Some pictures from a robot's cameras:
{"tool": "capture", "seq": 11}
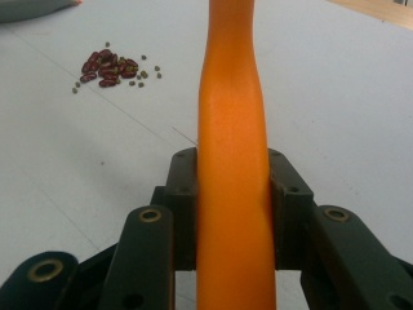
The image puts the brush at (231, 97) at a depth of 3.9 inches.
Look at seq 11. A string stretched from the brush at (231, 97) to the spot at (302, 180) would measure 1.5 inches.
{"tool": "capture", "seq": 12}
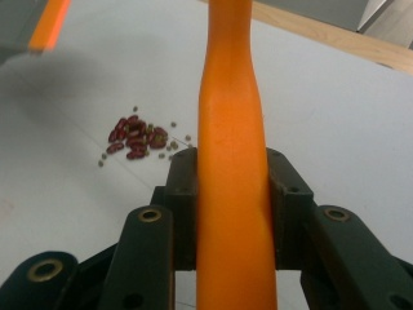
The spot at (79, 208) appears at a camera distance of 8.6 inches.
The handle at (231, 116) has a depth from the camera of 3.8 inches.
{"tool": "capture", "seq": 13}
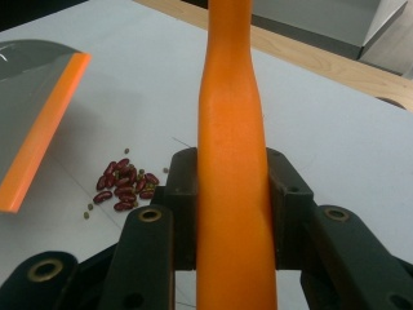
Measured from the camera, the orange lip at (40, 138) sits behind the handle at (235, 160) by 4.3 inches.
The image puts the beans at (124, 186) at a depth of 9.6 inches.
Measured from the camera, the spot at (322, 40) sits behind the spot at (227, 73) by 56.1 inches.
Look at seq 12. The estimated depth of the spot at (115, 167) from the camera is 9.7 inches.
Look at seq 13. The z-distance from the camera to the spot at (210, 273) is 3.0 inches.
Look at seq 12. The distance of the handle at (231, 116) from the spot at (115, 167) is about 6.9 inches.
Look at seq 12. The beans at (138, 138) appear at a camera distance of 10.3 inches.
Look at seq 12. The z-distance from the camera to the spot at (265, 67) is 13.2 inches.
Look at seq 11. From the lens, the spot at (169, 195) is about 3.0 inches away.
